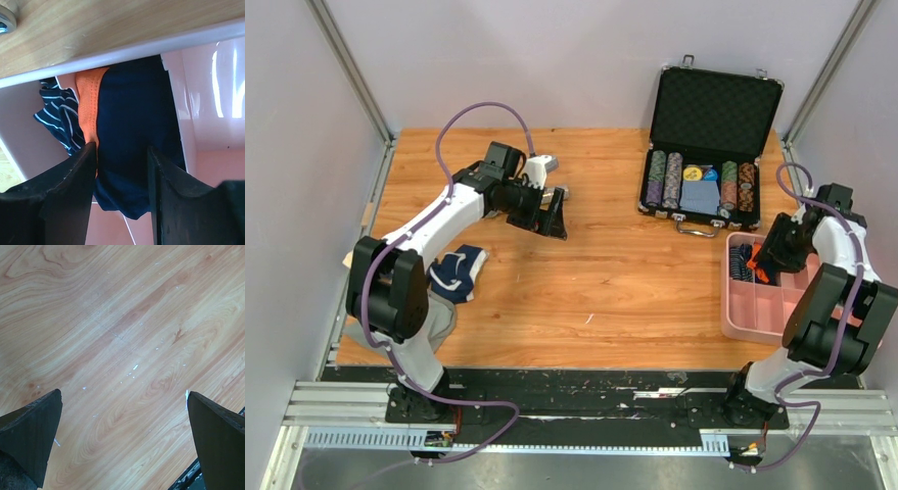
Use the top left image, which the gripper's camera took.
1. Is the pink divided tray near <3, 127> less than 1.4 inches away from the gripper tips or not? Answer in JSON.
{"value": false}
